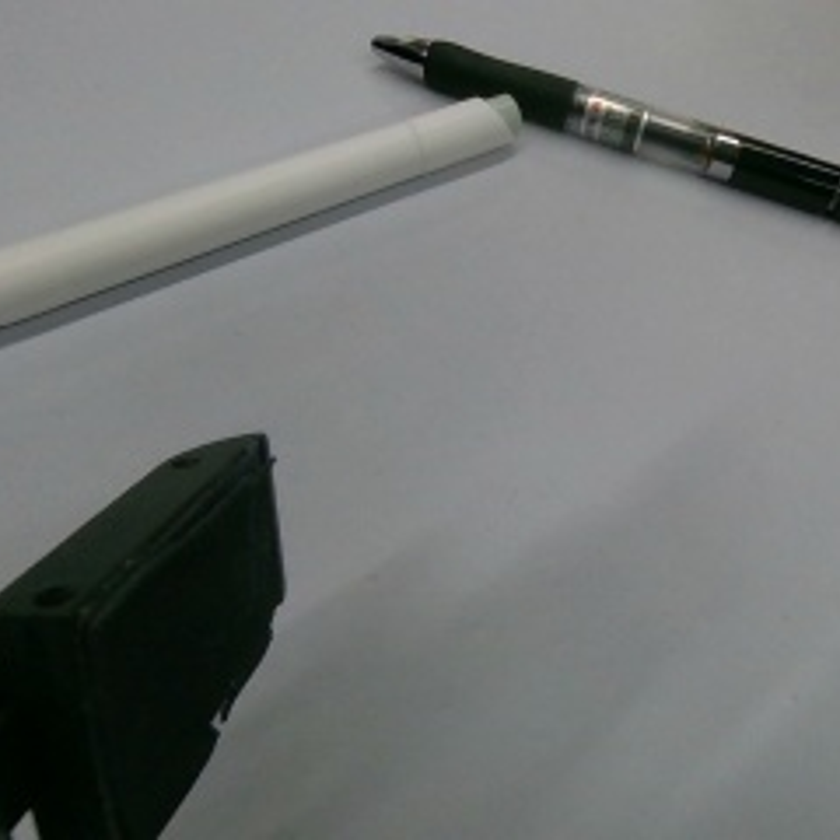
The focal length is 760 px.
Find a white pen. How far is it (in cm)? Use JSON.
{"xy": [159, 229], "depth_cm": 14.9}
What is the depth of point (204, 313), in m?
0.15
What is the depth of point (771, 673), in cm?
12.8
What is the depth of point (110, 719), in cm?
6.0
